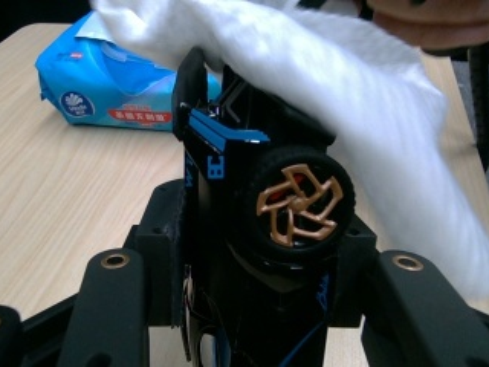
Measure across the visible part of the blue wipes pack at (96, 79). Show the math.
True size ≈ 13.4 cm
Edge pixels: (50, 45), (167, 131)
Size in the image = √((167 − 50)² + (131 − 45)²) = 145 px
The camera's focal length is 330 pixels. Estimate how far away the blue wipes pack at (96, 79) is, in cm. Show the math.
Depth = focal length × true size / size in the image = 330 × 13.4 / 145 = 30.5 cm
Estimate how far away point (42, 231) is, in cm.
25.7
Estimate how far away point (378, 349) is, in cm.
6.8
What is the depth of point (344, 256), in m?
0.074
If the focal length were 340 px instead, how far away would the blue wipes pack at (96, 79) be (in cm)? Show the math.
Depth = focal length × true size / size in the image = 340 × 13.4 / 145 = 31.4 cm
